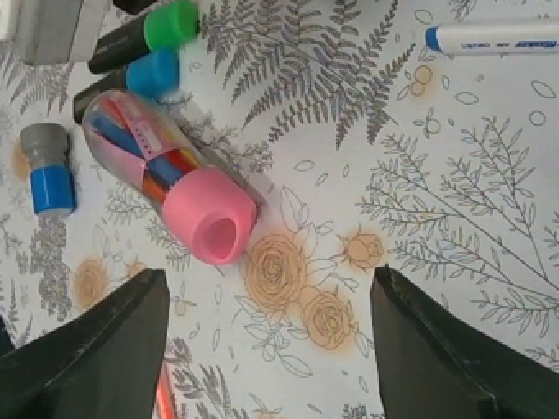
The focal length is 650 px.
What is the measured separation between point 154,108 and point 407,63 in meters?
0.156

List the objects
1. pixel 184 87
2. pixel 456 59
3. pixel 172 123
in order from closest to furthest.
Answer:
1. pixel 456 59
2. pixel 172 123
3. pixel 184 87

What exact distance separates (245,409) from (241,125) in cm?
15.5

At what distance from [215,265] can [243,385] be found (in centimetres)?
6.8

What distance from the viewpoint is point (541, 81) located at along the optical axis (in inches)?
9.93

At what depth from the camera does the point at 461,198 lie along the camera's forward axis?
27.1 centimetres

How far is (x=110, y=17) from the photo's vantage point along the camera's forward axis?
45.6cm

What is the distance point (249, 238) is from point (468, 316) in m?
0.129

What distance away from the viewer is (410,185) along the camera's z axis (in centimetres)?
28.8

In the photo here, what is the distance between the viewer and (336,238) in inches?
12.31

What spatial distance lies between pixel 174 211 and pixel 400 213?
11.4cm

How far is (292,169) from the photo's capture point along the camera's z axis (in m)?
0.334

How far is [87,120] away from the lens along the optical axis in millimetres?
381

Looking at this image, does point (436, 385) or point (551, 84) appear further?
point (551, 84)

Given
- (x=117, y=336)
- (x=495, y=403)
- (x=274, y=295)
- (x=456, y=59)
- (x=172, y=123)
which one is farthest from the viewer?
(x=172, y=123)

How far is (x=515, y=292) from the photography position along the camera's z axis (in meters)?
0.254

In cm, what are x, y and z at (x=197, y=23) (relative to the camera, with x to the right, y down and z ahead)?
(-5.0, -11.4, 39.2)

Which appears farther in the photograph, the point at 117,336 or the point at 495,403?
the point at 117,336

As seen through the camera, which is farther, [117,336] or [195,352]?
[195,352]

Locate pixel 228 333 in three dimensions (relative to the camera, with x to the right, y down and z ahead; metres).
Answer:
(-0.028, 0.068, 0.357)

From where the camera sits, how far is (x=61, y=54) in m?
0.213

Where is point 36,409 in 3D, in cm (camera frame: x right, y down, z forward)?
(-2.7, 2.2, 7.1)
